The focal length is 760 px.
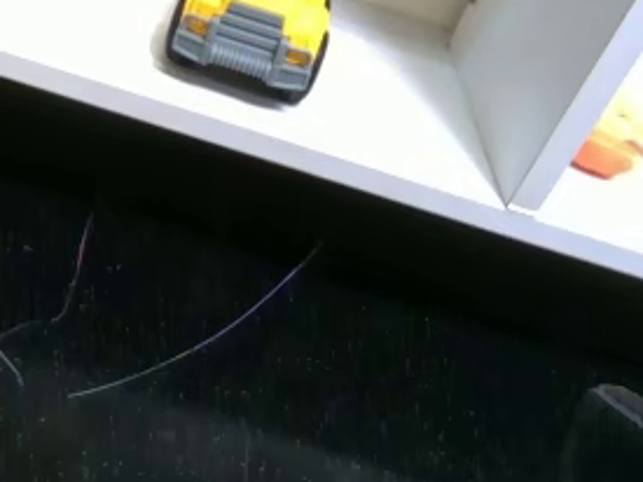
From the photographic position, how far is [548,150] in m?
0.31

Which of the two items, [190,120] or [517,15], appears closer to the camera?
[190,120]

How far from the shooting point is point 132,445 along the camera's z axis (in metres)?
0.27

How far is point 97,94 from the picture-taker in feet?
0.95

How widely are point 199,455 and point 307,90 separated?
148mm

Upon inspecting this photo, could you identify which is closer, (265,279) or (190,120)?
(190,120)

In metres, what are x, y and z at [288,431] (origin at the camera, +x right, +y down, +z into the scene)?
(-0.014, 0.075, 0.308)

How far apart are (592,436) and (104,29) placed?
11.02 inches

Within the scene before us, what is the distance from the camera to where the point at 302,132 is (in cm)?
30.9

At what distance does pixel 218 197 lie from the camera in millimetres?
417

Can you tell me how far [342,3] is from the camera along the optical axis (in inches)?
17.53

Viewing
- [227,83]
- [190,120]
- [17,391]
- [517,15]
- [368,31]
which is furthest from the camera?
[368,31]

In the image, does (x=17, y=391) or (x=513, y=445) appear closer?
(x=17, y=391)

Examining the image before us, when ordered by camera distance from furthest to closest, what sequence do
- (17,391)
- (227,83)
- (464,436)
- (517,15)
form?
1. (517,15)
2. (464,436)
3. (227,83)
4. (17,391)

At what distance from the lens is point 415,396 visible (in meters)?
0.35

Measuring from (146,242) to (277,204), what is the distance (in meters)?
0.09

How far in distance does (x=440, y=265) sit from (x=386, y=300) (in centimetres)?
5.6

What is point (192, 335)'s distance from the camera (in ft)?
1.08

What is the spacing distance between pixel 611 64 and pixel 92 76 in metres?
0.19

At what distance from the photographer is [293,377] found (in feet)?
1.09

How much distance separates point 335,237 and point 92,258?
0.14 metres

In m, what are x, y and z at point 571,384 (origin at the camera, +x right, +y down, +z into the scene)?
(0.117, 0.069, 0.401)

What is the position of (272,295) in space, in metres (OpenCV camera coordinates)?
(-0.025, 0.026, 0.370)
